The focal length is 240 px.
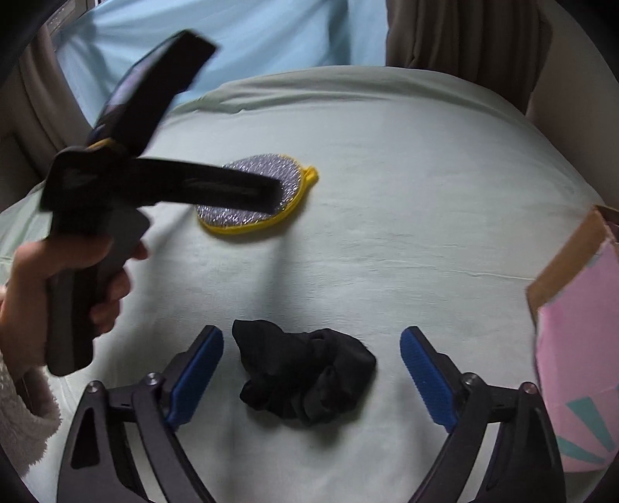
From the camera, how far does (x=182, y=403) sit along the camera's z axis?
6.5 centimetres

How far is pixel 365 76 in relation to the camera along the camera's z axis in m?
0.351

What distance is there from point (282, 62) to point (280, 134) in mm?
570

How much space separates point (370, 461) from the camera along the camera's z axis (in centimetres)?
8.9

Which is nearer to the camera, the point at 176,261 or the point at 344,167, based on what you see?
the point at 176,261

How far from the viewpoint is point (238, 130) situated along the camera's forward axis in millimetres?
299

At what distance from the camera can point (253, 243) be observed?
176mm

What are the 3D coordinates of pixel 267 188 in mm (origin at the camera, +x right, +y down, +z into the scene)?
(-25, -44, 133)

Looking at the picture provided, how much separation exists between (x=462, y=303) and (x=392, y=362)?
6.4 centimetres

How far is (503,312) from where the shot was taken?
124 millimetres

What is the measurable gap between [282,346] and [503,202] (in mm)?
250

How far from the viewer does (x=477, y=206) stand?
7.09 inches

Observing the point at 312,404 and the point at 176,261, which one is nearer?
the point at 312,404

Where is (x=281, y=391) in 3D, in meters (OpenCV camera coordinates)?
(-0.013, 0.058, 0.097)

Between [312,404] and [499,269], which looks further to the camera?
[499,269]

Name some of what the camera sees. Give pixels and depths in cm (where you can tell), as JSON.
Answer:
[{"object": "light blue sheet", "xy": [252, 35]}, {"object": "crumpled black cloth", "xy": [305, 379], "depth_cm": 9.9}, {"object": "cardboard box", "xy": [576, 341]}]

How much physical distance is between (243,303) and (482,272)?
173 mm

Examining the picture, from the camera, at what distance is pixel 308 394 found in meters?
0.097
